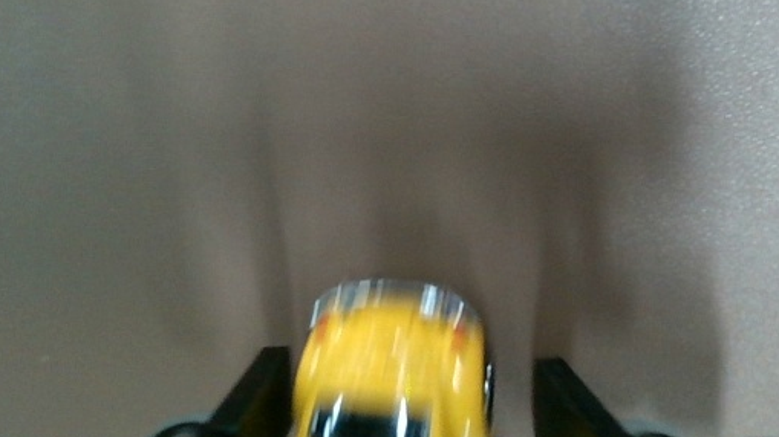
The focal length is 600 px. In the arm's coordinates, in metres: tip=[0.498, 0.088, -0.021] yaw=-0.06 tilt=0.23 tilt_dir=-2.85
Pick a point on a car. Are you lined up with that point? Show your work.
Car: at (392, 393)
Going straight down, the gripper lands at: (417, 371)
Error right in the image ≈ 0.006 m (measured parallel to the ground, though from here the point appears left of the landing spot)
Error up in the image ≈ 0.018 m (measured parallel to the ground, though from here the point appears below the landing spot)
Image right, in the arm's axes = (cos(yaw), sin(yaw)) = (cos(-0.06), sin(-0.06)) = (0.998, -0.060)
Image up, in the arm's axes = (-sin(yaw), cos(yaw)) = (0.060, 0.998)
Move = error right × image right + error up × image up = 0.006 × (0.998, -0.060) + 0.018 × (0.060, 0.998) = (0.007, 0.018) m
New position = tip + move = (0.498, 0.088) + (0.007, 0.018) = (0.505, 0.106) m
Length of the move = √(0.007² + 0.018²) = 0.019 m
Lined up (within 0.02 m)? 0.019 < 0.02, so yes
